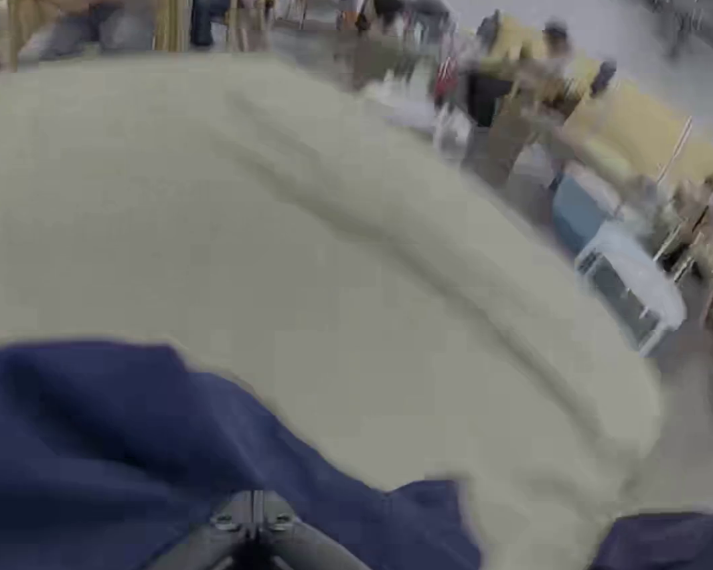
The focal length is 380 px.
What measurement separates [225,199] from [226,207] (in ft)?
0.04

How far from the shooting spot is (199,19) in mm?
2408

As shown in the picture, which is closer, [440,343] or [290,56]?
[440,343]

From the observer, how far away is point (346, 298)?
285mm

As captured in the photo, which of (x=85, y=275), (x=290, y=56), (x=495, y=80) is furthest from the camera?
(x=290, y=56)

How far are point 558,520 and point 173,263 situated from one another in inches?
13.07

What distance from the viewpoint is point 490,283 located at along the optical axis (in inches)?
15.18

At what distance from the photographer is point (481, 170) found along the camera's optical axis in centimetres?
263.0

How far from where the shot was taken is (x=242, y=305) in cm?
24.3

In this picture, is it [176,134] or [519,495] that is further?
[176,134]

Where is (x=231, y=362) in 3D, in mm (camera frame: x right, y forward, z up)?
(-71, 209, -45)

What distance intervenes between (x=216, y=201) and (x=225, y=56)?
81.0 cm

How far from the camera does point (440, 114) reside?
1.02m

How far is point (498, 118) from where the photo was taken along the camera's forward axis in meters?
2.97

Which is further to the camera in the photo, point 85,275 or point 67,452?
point 85,275

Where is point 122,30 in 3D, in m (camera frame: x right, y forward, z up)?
(-0.616, 0.824, 0.794)

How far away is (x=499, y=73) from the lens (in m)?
2.92

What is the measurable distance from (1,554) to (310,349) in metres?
0.21

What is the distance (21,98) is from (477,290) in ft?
2.36

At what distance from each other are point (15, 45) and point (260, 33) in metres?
2.40

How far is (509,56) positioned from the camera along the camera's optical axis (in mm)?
2910

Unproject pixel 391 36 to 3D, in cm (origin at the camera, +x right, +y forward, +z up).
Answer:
(54.9, 369.4, 271.2)

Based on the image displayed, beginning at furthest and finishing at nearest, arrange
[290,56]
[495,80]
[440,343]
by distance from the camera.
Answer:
[290,56] > [495,80] > [440,343]
